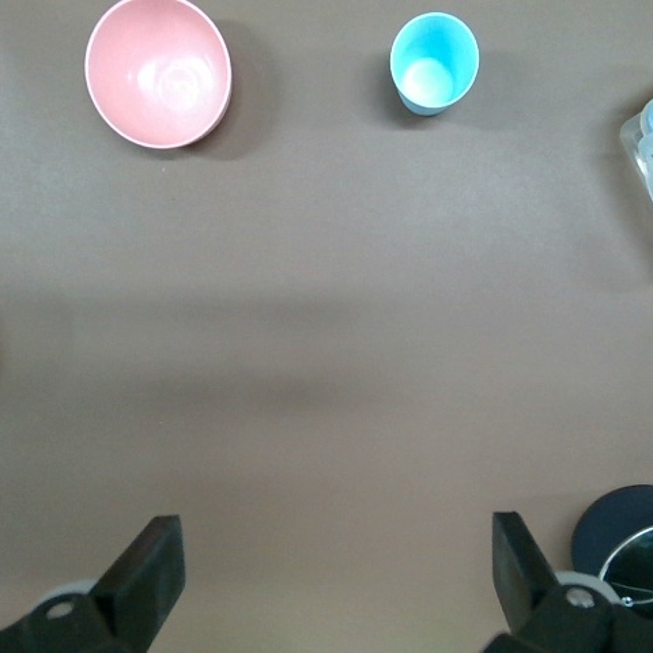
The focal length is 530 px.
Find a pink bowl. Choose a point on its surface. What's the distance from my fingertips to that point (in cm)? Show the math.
Where the fingertips would meet: pixel (340, 520), depth ≈ 16.4 cm
Pink bowl: pixel (158, 68), depth ≈ 51.8 cm
Ahead = object depth − fingertip depth = 51.8 − 16.4 = 35.4 cm
Right of the fingertips ≈ -20.4 cm
Down from the fingertips ≈ -31.8 cm
Straight-line distance = √(ahead² + right² + down²) = √(35.4² + (-20.4)² + (-31.8)²) = 51.8 cm
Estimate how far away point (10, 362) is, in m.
0.588
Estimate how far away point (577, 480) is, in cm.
60.0
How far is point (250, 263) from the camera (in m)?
0.564
